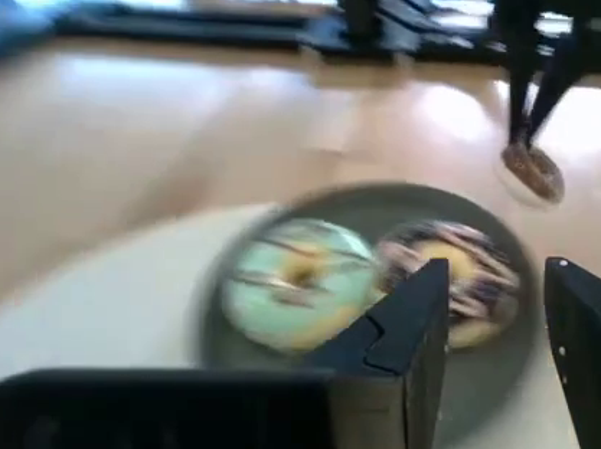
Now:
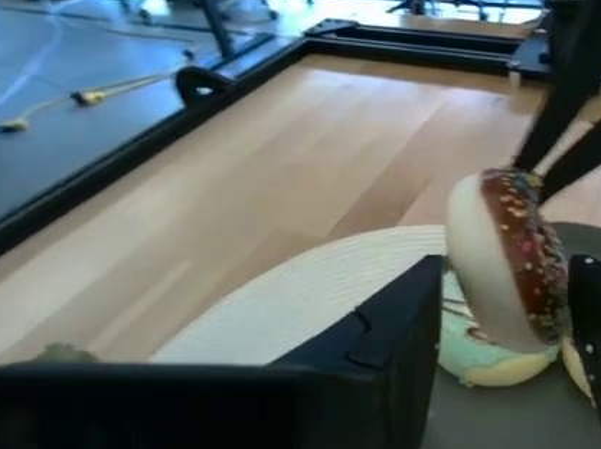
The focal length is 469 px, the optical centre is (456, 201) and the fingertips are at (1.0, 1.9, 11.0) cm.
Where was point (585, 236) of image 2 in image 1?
[392, 191]
